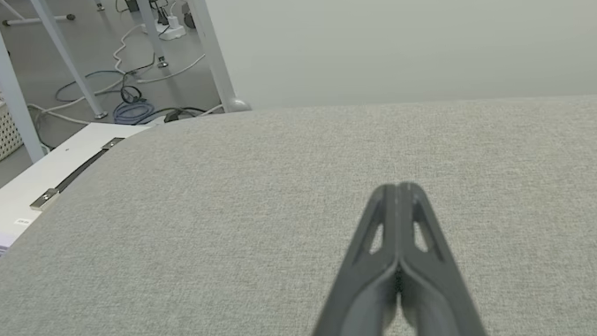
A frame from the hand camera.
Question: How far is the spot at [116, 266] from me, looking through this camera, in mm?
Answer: approximately 344 millimeters

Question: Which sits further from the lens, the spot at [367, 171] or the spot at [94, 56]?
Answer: the spot at [94, 56]

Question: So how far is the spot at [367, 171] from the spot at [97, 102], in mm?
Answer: approximately 1304 millimeters

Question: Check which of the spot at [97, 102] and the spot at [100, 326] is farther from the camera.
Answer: the spot at [97, 102]

